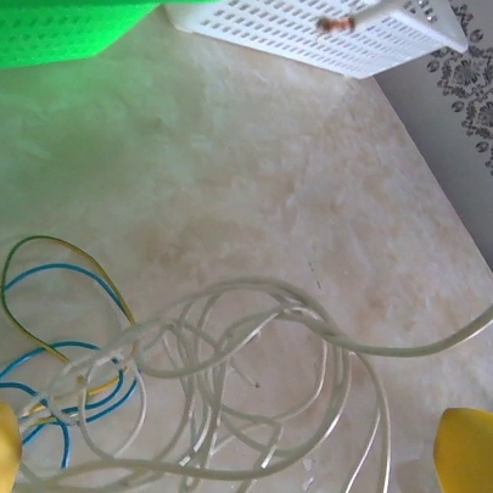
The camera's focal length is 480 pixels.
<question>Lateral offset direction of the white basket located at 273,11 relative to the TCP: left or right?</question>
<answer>Should be right.</answer>
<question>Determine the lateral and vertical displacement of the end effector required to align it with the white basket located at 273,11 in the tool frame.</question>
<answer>Shift 3.2 centimetres to the right and 7.9 centimetres up.</answer>
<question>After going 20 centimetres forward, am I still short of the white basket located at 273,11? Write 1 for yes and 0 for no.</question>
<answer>1</answer>
